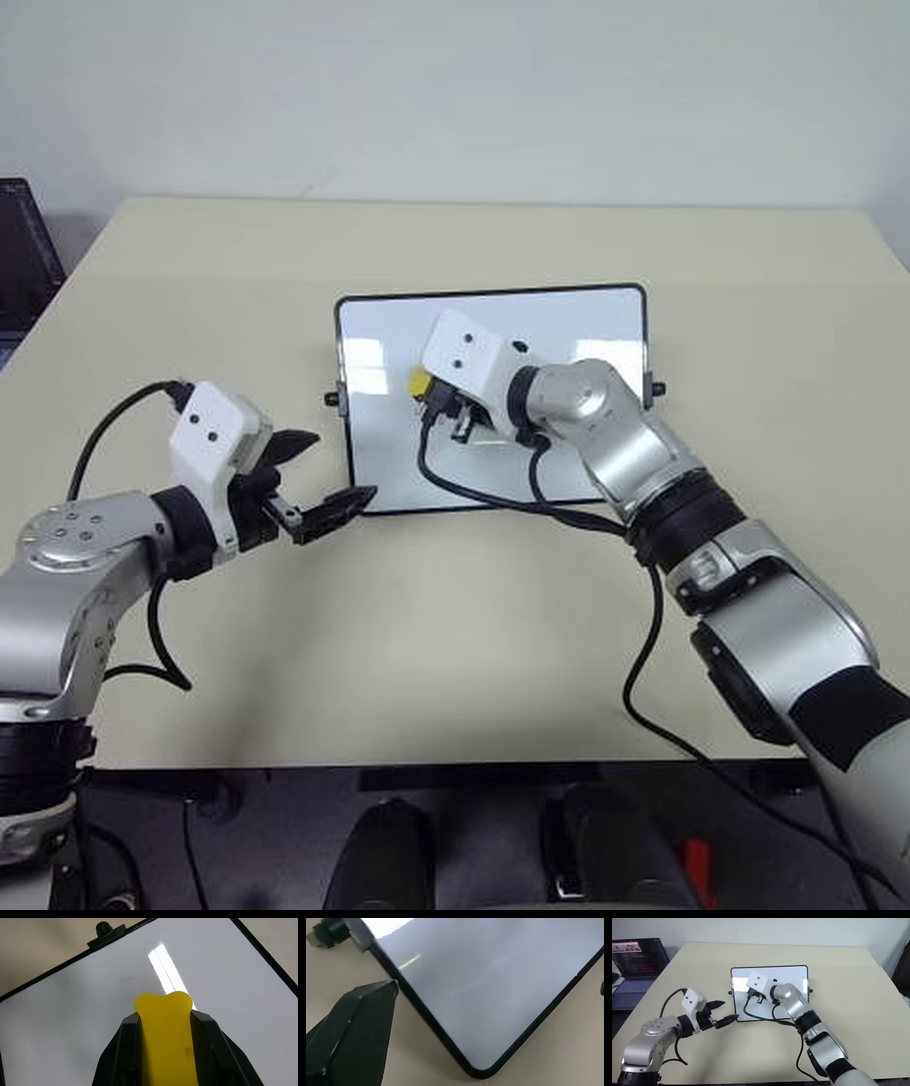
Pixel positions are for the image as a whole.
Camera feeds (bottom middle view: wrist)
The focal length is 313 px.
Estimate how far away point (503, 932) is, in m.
0.170
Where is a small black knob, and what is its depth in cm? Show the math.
Location: (322, 932)
Edges: (320, 921), (334, 945)
Size in pixels = sqrt((334 - 320)^2 + (945 - 921)^2) = 28 px
Physical size ≈ 1.1 cm
Depth = focal length * physical size / size in pixels = 313 * 1.1 / 28 = 12.3 cm
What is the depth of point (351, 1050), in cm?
6.7
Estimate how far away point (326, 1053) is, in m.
0.062
